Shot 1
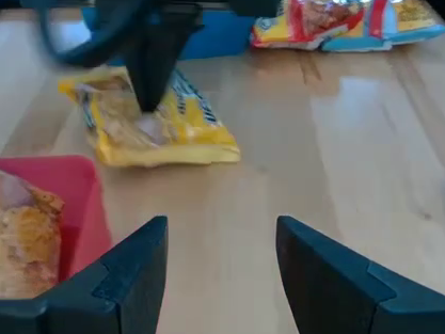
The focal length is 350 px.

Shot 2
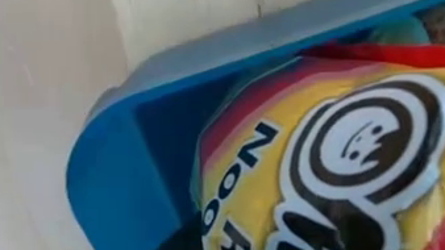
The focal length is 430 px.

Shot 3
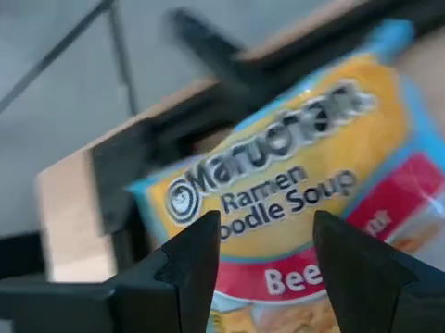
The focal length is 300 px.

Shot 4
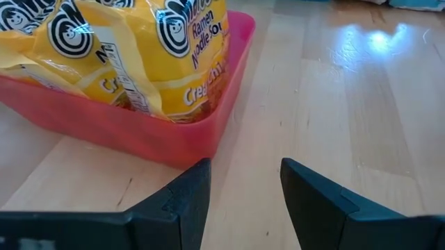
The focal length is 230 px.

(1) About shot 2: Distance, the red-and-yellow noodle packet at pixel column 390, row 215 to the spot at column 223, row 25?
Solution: 9.3 centimeters
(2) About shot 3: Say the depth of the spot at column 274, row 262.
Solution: The depth is 11.5 centimeters.
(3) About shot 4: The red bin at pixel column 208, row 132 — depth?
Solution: I'd estimate 12.8 centimeters.
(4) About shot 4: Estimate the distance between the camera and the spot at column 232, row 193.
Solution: Close to 16.2 centimeters.
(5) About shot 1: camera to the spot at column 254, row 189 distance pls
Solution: 27.5 centimeters, roughly.
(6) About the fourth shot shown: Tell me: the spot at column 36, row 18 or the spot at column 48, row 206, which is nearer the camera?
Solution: The spot at column 36, row 18 is closest.
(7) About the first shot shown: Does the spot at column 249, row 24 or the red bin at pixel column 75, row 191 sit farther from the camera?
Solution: The spot at column 249, row 24 sits farther back.
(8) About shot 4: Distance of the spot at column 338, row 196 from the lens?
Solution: 6.7 centimeters from the camera.
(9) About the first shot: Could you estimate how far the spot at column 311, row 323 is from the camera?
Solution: It's roughly 8.4 centimeters from the lens.
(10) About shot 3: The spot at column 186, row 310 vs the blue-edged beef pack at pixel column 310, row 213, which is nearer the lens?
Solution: The nearer one is the spot at column 186, row 310.
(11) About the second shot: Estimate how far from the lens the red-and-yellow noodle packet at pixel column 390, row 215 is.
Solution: About 5.7 centimeters from the camera.
